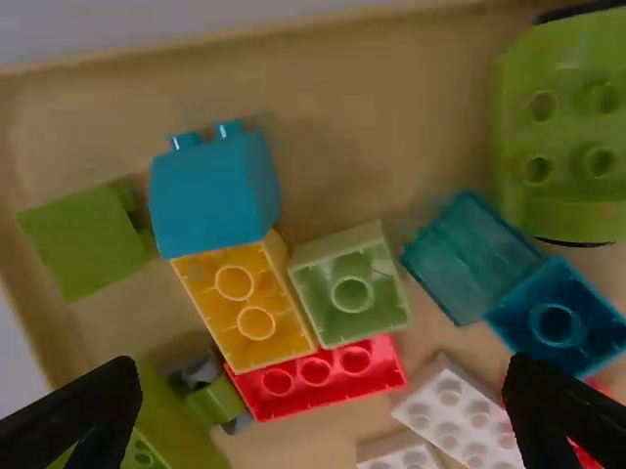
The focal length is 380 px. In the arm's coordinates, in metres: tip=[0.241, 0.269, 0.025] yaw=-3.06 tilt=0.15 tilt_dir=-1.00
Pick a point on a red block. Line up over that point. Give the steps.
Red block: at (318, 375)
Spot straight below the gripper: (330, 306)
Offset right in the image ≈ -0.005 m
Offset up in the image ≈ -0.039 m
Image right, in the arm's axes = (cos(yaw), sin(yaw)) = (cos(-3.06), sin(-3.06)) = (-0.997, -0.082)
Image up, in the arm's axes = (-sin(yaw), cos(yaw)) = (0.082, -0.997)
Move = offset right × image right + offset up × image up = -0.005 × (-0.997, -0.082) + (-0.039) × (0.082, -0.997) = (0.002, 0.039) m
Target = tip + move = (0.241, 0.269) + (0.002, 0.039) = (0.243, 0.308) m
Distance to move = √(0.002² + 0.039²) = 0.039 m
Lined up before moving (within 0.02 m)? 0.039 ≥ 0.02, so no
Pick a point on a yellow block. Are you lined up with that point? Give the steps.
Yellow block: at (236, 298)
Spot straight below the gripper: (330, 306)
Offset right in the image ≈ -0.032 m
Offset up in the image ≈ 0.004 m
Image right, in the arm's axes = (cos(yaw), sin(yaw)) = (cos(-3.06), sin(-3.06)) = (-0.997, -0.082)
Image up, in the arm's axes = (-sin(yaw), cos(yaw)) = (0.082, -0.997)
Move = offset right × image right + offset up × image up = -0.032 × (-0.997, -0.082) + 0.004 × (0.082, -0.997) = (0.032, -0.001) m
Target = tip + move = (0.241, 0.269) + (0.032, -0.001) = (0.273, 0.268) m
Distance to move = √(0.032² + (-0.001)²) = 0.032 m
Lined up (within 0.02 m)? 0.032 ≥ 0.02, so no
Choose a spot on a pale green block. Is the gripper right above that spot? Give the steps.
Pale green block: at (352, 287)
Spot straight below the gripper: (330, 306)
Offset right in the image ≈ 0.007 m
Offset up in the image ≈ 0.005 m
Image right, in the arm's axes = (cos(yaw), sin(yaw)) = (cos(-3.06), sin(-3.06)) = (-0.997, -0.082)
Image up, in the arm's axes = (-sin(yaw), cos(yaw)) = (0.082, -0.997)
Move = offset right × image right + offset up × image up = 0.007 × (-0.997, -0.082) + 0.005 × (0.082, -0.997) = (-0.007, -0.006) m
Target = tip + move = (0.241, 0.269) + (-0.007, -0.006) = (0.234, 0.263) m
Distance to move = √((-0.007)² + (-0.006)²) = 0.009 m
Lined up (within 0.02 m)? 0.009 < 0.02, so yes
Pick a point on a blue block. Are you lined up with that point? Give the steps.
Blue block: at (210, 195)
Spot straight below the gripper: (330, 306)
Offset right in the image ≈ -0.035 m
Offset up in the image ≈ 0.040 m
Image right, in the arm's axes = (cos(yaw), sin(yaw)) = (cos(-3.06), sin(-3.06)) = (-0.997, -0.082)
Image up, in the arm's axes = (-sin(yaw), cos(yaw)) = (0.082, -0.997)
Move = offset right × image right + offset up × image up = -0.035 × (-0.997, -0.082) + 0.040 × (0.082, -0.997) = (0.038, -0.037) m
Target = tip + move = (0.241, 0.269) + (0.038, -0.037) = (0.279, 0.232) m
Distance to move = √(0.038² + (-0.037)²) = 0.053 m
Lined up (within 0.02 m)? 0.053 ≥ 0.02, so no
